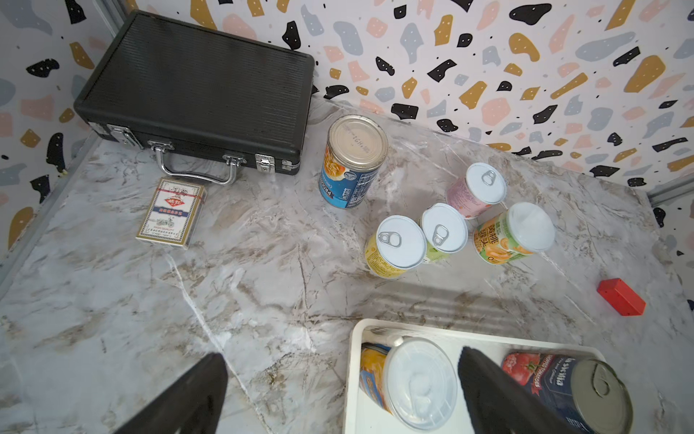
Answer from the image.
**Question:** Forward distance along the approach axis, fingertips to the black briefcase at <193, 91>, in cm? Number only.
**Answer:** 34.3

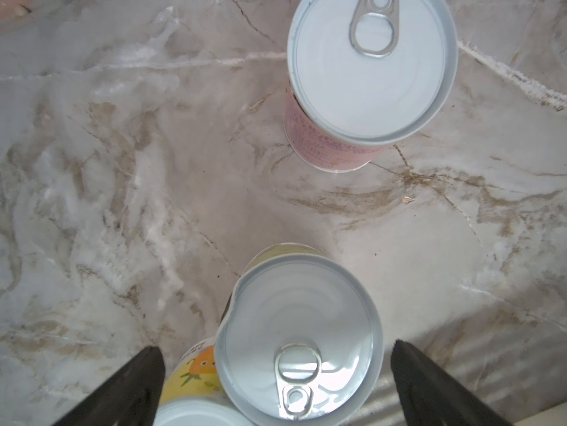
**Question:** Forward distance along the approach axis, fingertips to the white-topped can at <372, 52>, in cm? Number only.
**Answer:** 6.2

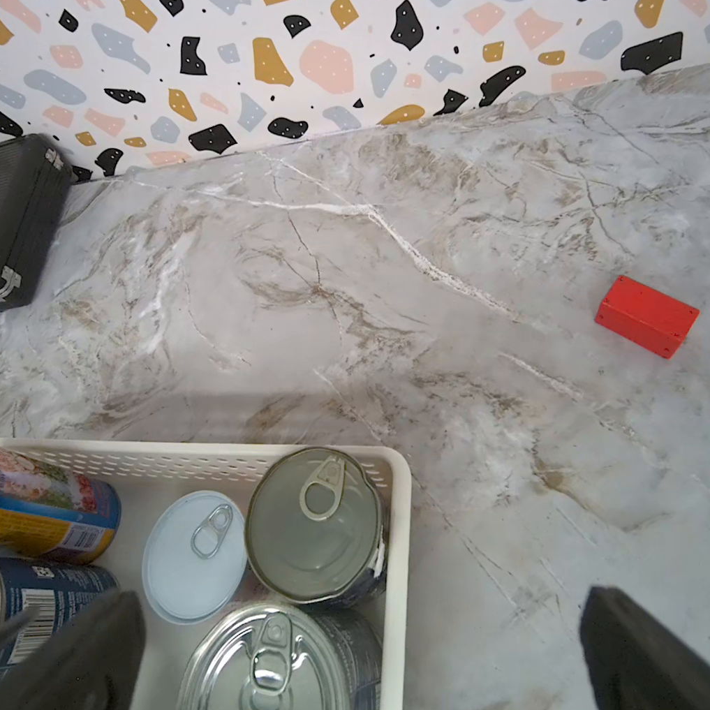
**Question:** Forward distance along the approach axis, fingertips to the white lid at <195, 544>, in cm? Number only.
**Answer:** 15.9

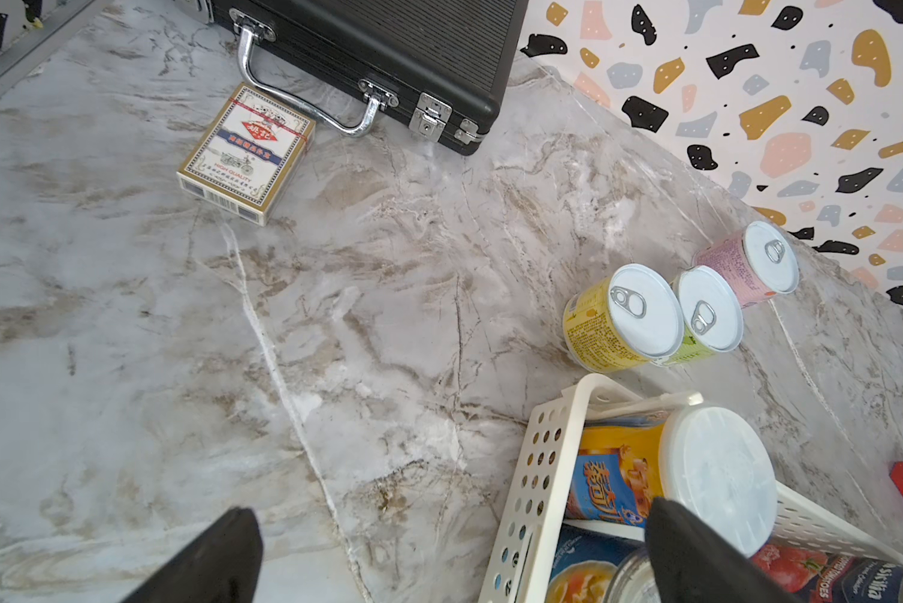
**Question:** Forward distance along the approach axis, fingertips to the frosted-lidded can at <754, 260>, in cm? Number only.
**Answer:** 30.8

